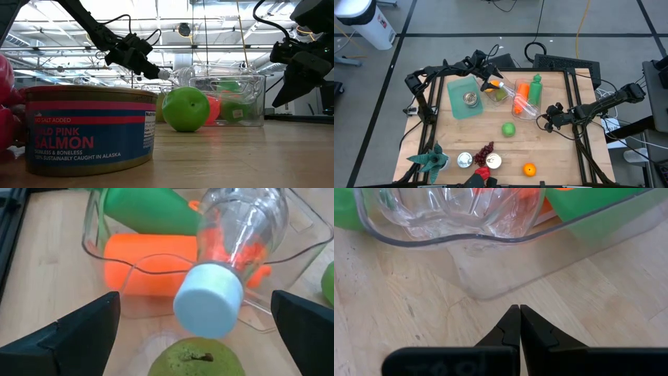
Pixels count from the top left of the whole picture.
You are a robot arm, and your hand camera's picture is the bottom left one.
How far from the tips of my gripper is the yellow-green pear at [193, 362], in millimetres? 64 millimeters
